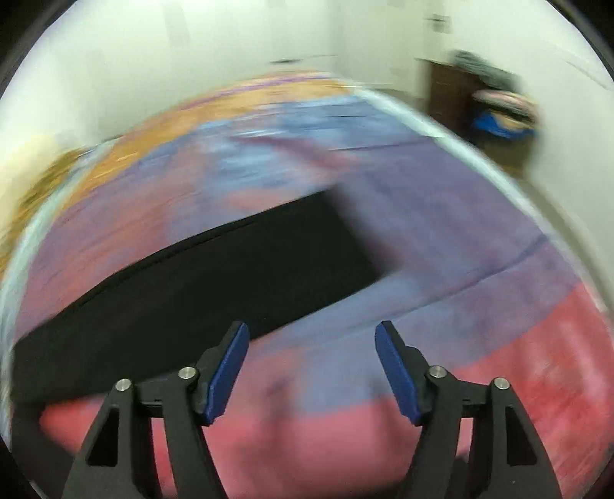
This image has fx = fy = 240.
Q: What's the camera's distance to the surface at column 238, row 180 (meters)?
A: 0.346 m
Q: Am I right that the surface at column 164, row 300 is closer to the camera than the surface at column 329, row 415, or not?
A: no
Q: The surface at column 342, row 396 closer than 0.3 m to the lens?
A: yes
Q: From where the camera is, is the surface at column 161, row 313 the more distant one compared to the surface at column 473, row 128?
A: no
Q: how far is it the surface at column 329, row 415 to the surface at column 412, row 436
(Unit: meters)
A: 0.070 m
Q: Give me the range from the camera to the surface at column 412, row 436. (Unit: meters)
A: 0.136 m
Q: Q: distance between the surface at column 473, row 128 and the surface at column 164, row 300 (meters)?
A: 1.766 m
